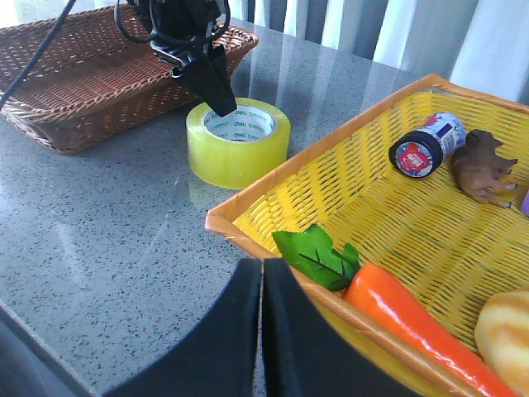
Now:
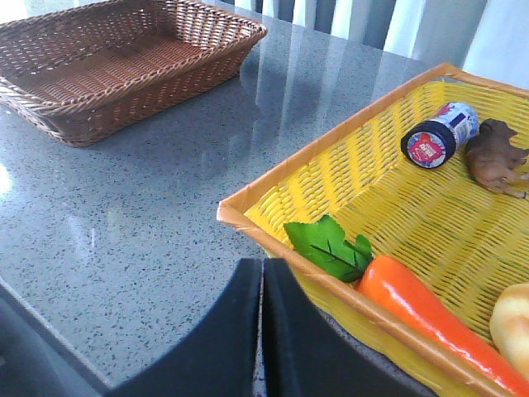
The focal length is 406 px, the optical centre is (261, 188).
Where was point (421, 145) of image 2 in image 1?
[409, 155]
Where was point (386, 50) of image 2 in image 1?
[375, 60]
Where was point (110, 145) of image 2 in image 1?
[99, 153]
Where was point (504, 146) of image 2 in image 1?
[490, 157]
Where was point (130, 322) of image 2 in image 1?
[116, 331]
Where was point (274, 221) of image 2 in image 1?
[263, 230]
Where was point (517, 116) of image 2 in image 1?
[502, 127]
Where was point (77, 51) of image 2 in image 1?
[68, 59]
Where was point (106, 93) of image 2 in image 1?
[96, 101]
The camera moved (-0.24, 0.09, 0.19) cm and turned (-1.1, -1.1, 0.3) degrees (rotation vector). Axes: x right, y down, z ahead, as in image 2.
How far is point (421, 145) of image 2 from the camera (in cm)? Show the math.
In image 1: (409, 155)
Lens distortion: small
Without the rotation = (409, 155) rotated by (1.1, 1.1, -0.3) degrees = (418, 146)
Disparity in x = 418 − 421 = -3 px, too small to triangulate
Estimated depth ≈ 42.0 cm
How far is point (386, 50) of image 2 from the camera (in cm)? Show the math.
In image 1: (375, 60)
Lens distortion: small
Without the rotation = (375, 60) rotated by (1.1, 1.1, -0.3) degrees = (384, 50)
Disparity in x = 384 − 386 = -2 px, too small to triangulate
Estimated depth ≈ 74.0 cm
